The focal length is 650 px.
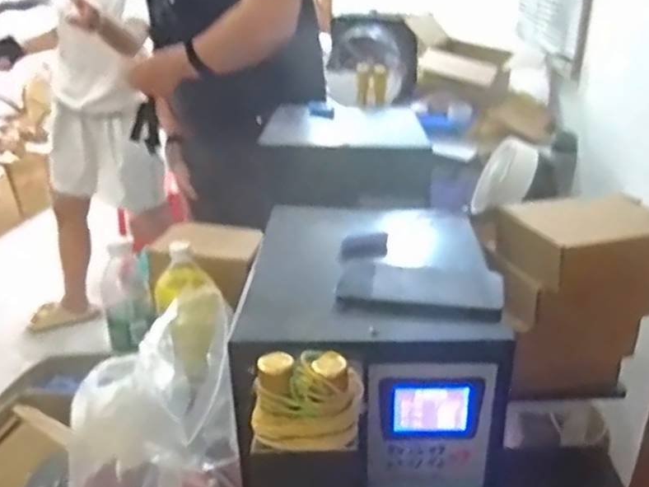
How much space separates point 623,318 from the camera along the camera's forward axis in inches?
34.78

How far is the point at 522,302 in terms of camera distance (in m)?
0.892

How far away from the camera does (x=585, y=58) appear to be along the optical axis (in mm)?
1997

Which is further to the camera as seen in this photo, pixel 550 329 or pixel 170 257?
pixel 170 257

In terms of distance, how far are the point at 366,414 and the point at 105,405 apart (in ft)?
0.991

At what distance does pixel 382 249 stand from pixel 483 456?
0.227 metres

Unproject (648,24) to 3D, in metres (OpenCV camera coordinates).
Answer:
(0.938, -0.635, 1.800)

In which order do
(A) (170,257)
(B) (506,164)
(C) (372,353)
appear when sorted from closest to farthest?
(C) (372,353)
(A) (170,257)
(B) (506,164)

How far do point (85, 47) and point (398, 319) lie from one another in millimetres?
1811

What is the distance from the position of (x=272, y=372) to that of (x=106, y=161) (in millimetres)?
2036

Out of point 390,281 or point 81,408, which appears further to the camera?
point 81,408

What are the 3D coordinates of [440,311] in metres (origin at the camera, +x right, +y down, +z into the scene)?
(0.098, 0.057, 0.536)

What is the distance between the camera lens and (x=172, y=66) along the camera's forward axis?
1.529m

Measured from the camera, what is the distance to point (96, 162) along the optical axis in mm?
2300

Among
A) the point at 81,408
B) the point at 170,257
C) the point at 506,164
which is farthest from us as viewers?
the point at 506,164

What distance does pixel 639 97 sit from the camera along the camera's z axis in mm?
1852

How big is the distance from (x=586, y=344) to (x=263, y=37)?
0.944 meters

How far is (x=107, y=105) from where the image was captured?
2199mm

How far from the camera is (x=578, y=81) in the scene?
2.025 m

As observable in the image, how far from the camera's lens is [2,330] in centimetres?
254.9

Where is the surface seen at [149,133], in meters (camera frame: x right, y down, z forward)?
(-0.406, -0.259, 1.662)

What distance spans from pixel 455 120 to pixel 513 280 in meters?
1.352

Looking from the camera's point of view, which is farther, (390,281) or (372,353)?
(390,281)
